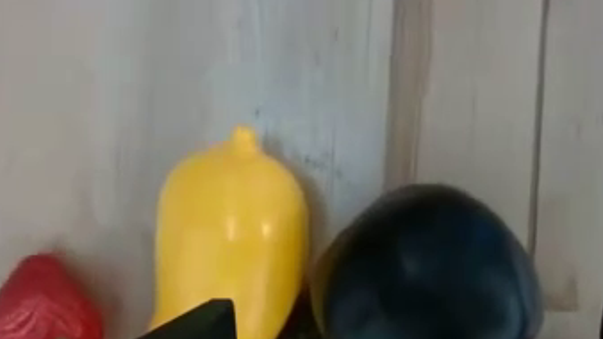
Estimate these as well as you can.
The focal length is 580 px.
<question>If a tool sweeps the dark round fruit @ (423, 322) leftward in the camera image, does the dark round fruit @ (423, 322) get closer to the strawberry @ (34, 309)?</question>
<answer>yes</answer>
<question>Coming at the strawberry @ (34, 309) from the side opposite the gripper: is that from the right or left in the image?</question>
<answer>left</answer>
